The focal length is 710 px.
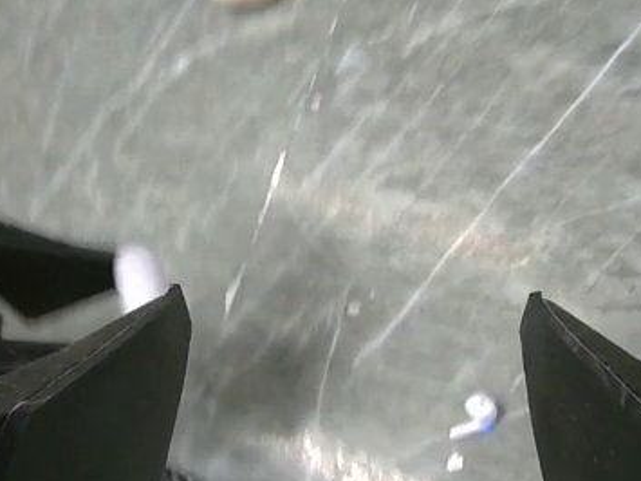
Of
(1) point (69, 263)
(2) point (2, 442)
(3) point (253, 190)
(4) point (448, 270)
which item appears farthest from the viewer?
(3) point (253, 190)

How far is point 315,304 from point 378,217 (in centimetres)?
6.7

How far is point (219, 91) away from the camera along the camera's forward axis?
20.13 inches

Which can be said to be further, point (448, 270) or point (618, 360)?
point (448, 270)

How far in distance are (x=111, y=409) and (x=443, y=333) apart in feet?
1.029

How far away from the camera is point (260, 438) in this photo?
44.1 centimetres

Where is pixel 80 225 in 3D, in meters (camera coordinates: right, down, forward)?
(-0.176, -0.012, 0.537)

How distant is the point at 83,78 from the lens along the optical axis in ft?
1.866

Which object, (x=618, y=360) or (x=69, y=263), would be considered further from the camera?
(x=69, y=263)

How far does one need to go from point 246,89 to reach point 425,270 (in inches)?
7.35

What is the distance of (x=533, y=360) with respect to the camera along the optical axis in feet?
0.448

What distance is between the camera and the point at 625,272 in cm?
37.2

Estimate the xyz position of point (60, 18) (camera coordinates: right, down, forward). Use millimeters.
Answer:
(-213, -182, 595)

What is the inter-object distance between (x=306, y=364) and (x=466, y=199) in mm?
140

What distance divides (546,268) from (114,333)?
1.027ft

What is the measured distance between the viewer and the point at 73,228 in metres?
0.540

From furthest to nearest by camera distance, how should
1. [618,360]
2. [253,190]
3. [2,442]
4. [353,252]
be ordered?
[253,190] → [353,252] → [618,360] → [2,442]

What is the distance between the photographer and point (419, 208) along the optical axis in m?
0.429

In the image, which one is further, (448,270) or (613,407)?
(448,270)

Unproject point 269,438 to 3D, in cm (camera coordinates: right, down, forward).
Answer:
(-3.0, 12.0, 43.8)

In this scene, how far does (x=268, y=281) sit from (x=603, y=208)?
21.1 centimetres

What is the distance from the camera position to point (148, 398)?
0.129 m

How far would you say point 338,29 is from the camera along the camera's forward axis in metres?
0.481
